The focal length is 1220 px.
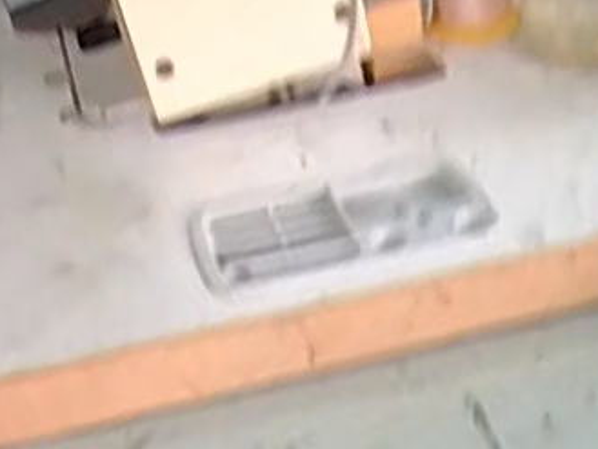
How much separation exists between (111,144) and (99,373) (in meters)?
0.207

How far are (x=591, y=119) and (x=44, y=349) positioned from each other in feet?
1.043

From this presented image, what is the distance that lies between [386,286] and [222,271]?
7.8 centimetres

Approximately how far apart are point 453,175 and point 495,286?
0.085m

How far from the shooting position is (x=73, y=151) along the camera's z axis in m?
0.702

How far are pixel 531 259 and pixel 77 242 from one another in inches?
8.70

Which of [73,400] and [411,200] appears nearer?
[73,400]

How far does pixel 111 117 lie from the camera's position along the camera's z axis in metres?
0.727

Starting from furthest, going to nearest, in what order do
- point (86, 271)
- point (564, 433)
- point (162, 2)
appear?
point (162, 2)
point (86, 271)
point (564, 433)

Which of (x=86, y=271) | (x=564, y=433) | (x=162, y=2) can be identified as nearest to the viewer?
(x=564, y=433)

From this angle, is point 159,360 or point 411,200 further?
point 411,200

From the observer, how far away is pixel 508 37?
0.770 metres

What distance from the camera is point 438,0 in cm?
77.1

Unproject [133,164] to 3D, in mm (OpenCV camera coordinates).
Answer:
(-92, -33, 678)

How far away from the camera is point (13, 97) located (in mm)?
766

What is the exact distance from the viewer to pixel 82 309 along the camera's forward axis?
553 mm

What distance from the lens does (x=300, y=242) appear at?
590 millimetres

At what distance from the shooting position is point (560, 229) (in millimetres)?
574

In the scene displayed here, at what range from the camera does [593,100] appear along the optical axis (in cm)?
67.6

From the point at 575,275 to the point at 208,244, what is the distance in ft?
0.578

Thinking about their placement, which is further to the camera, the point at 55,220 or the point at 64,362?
the point at 55,220

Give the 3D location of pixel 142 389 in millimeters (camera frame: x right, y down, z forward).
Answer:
(-69, 73, 538)

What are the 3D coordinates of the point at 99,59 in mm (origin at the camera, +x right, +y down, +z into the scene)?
(-131, -108, 800)
